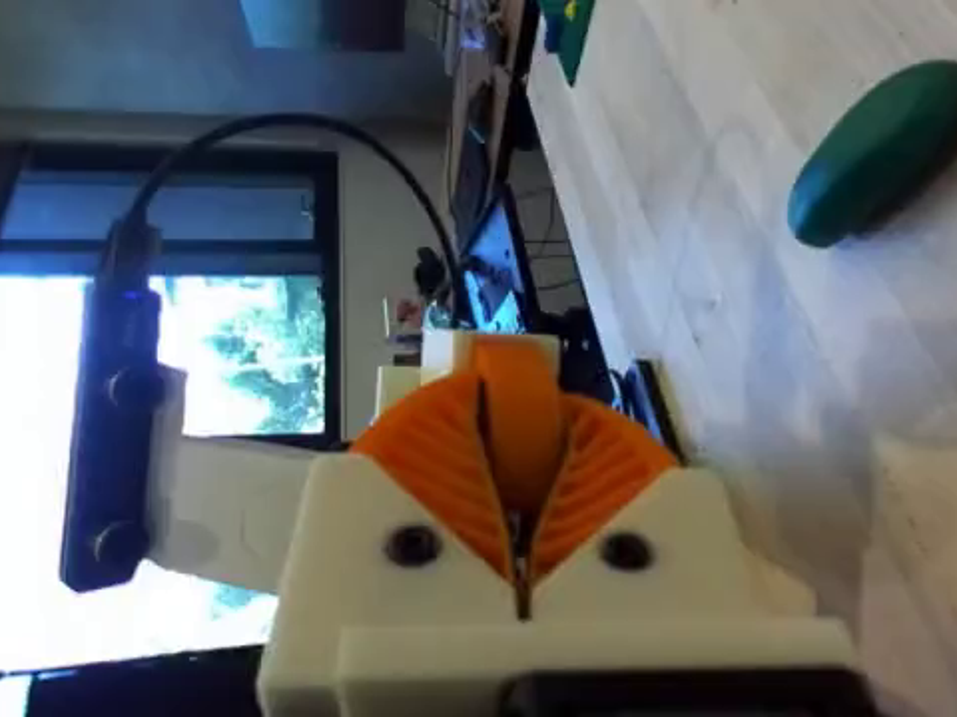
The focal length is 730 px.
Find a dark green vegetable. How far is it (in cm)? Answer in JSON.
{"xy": [880, 148], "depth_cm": 24.7}
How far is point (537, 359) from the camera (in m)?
0.181
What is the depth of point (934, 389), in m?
0.258
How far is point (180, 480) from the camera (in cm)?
29.3
